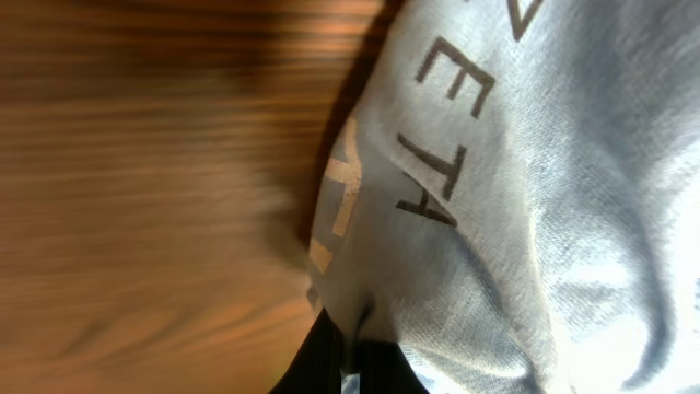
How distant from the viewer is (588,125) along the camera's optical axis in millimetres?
93

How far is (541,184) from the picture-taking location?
98 mm

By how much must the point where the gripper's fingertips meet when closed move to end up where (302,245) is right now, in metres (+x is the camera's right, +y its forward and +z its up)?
(-0.015, 0.022, 0.018)

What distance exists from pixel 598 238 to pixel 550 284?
2.1 centimetres

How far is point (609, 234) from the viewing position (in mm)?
112

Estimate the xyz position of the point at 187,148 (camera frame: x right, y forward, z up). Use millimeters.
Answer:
(-40, 86, 12)

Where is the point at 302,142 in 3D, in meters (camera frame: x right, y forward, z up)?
(-0.013, 0.091, 0.014)

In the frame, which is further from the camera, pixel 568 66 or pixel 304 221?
pixel 304 221

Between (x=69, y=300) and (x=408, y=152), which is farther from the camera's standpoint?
(x=69, y=300)

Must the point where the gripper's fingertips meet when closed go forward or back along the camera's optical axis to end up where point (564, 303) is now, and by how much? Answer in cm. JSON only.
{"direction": "forward", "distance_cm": 2.7}

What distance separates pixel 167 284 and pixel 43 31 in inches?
3.17

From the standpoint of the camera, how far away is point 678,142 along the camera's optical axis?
0.316 feet

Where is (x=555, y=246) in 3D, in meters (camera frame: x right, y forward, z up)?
(0.064, 0.111, -0.015)

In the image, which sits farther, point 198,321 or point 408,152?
point 198,321

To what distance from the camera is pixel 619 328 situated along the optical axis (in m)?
0.13

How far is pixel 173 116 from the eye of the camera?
8.0 cm

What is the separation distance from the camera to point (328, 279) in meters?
0.08

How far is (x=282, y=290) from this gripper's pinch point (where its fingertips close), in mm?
44

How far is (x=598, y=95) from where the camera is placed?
88 millimetres

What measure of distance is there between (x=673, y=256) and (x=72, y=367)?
22.8cm

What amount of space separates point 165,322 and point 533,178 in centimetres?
13.6

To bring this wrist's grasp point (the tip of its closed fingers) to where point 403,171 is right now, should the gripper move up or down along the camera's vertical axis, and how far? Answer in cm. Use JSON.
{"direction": "up", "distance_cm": 4.0}

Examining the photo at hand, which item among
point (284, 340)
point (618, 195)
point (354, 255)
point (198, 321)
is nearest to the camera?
point (354, 255)

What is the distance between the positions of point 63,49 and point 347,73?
5.6 cm

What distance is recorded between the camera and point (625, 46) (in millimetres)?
82

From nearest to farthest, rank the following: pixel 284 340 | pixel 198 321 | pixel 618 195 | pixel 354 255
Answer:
pixel 354 255, pixel 618 195, pixel 198 321, pixel 284 340

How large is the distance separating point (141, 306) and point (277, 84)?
0.10 metres
